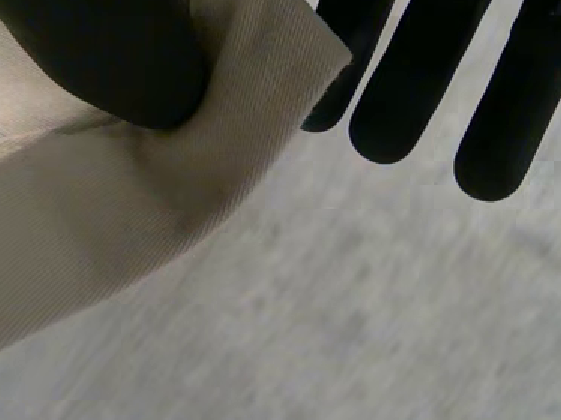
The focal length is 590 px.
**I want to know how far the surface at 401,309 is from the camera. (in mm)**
I'd say 590 millimeters.

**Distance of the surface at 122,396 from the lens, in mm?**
639 millimeters from the camera.

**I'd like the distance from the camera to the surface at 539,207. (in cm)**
Its depth is about 57.9 centimeters.

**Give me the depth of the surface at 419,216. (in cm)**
It's 60.4 centimeters away.

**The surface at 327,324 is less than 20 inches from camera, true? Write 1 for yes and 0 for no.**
0

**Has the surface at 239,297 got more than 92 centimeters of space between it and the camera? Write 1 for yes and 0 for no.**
0

